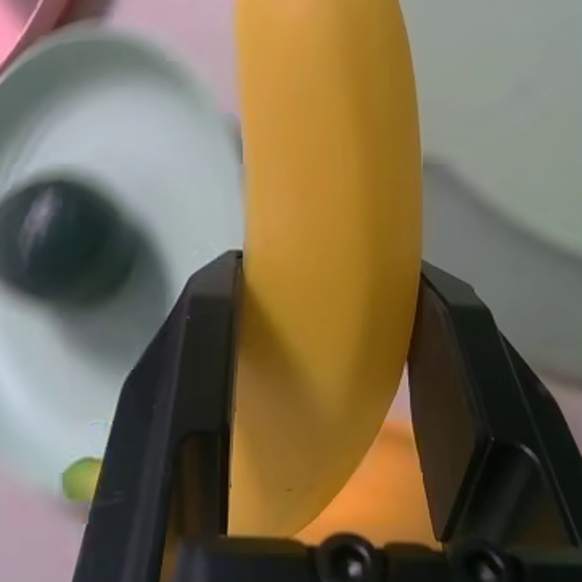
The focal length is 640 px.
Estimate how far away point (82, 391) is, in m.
0.266
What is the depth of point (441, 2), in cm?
19.8
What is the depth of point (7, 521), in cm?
29.1
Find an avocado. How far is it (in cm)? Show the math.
Position in the image: (60, 241)
Edge pixels: (32, 297), (87, 187)
Size in the image = sqrt((87 - 32)^2 + (297 - 187)^2) = 123 px
Actual size: about 4.6 cm
Distance = focal length * actual size / size in the image = 640 * 4.6 / 123 = 23.9 cm
